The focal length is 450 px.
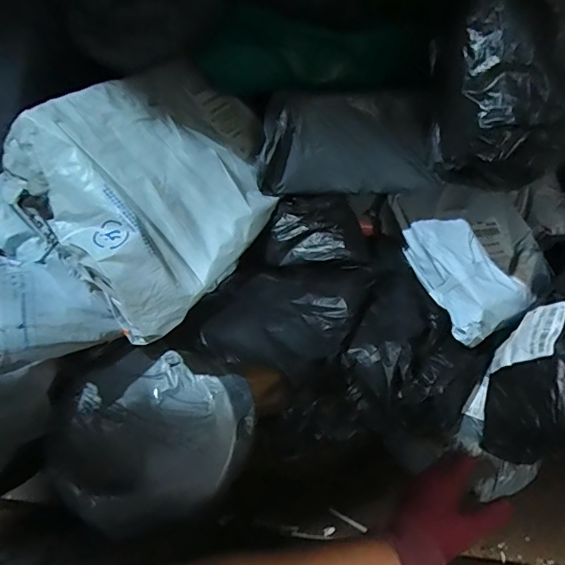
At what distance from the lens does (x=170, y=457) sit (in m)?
0.545

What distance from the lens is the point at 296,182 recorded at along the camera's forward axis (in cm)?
57.1

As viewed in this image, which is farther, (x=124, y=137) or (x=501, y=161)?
(x=124, y=137)

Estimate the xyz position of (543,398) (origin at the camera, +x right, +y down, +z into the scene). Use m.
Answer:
(0.291, 0.129, 0.497)

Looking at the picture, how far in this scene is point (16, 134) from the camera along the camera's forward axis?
456 millimetres

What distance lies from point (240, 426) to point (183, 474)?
8.7cm

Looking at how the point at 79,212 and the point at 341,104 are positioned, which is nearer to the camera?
the point at 79,212

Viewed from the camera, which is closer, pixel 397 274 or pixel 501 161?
pixel 501 161

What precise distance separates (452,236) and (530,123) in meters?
0.248

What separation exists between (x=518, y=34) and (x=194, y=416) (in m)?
0.524

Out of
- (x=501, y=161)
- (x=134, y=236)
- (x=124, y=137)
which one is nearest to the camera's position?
(x=501, y=161)

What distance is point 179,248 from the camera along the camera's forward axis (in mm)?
472

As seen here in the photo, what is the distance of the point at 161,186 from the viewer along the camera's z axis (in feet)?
1.647

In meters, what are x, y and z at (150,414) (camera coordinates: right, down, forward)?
(-0.170, 0.170, 0.573)

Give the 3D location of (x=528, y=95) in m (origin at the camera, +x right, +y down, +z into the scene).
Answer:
(0.214, -0.162, 0.387)

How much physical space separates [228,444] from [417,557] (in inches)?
9.34

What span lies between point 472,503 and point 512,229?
1.348 feet

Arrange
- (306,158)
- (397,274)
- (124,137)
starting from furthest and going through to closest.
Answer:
(397,274)
(306,158)
(124,137)

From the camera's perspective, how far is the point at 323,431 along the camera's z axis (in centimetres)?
54.8

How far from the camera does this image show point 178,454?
1.784ft

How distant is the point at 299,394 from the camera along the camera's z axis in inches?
22.00

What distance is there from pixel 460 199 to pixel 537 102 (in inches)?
10.97

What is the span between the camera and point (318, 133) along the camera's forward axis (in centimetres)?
54.0
